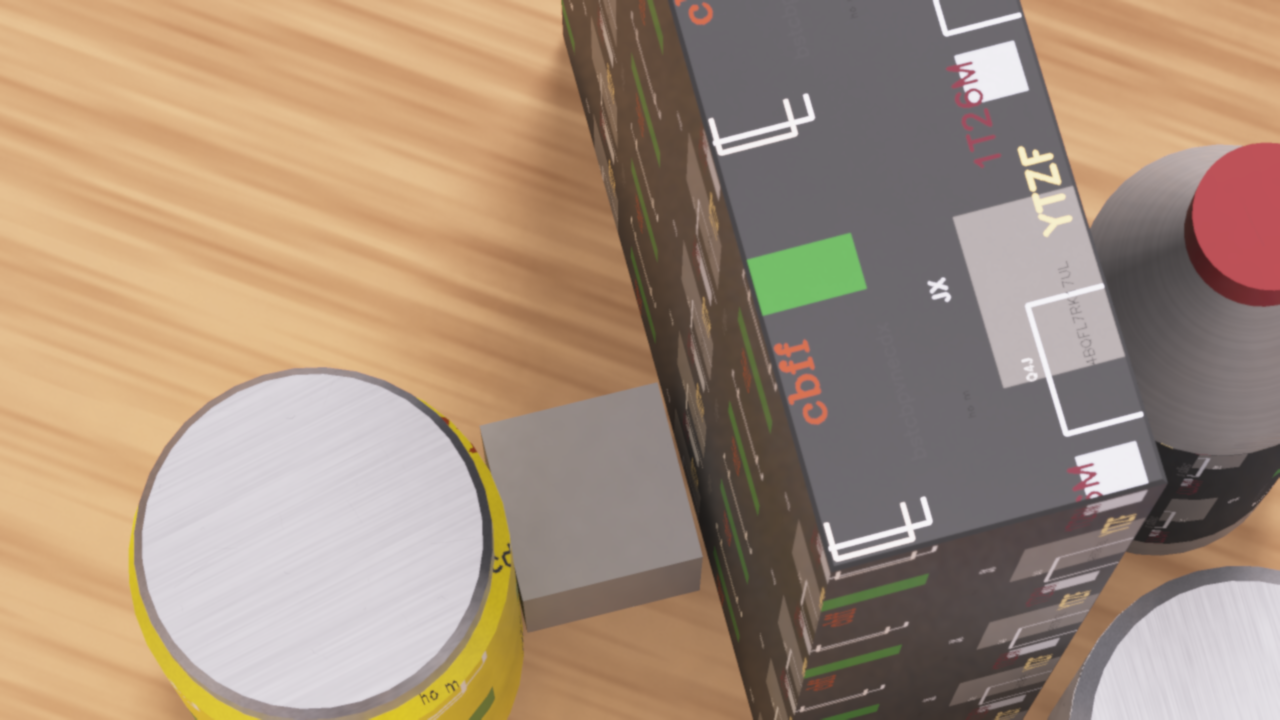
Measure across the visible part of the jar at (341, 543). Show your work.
Actual size ≈ 7.9 cm
Edge pixels: (129, 543), (510, 543)
Apparent size = 510 - 129 = 381 px
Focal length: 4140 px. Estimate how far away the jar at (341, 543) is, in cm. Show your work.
Distance from the camera = focal length · actual size / apparent size = 4140 · 7.9 / 381 = 85.8 cm
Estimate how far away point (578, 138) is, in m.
1.006
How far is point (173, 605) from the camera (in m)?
0.840
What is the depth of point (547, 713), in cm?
97.3
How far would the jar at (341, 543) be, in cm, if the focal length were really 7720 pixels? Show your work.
Distance from the camera = focal length · actual size / apparent size = 7720 · 7.9 / 381 = 160.1 cm
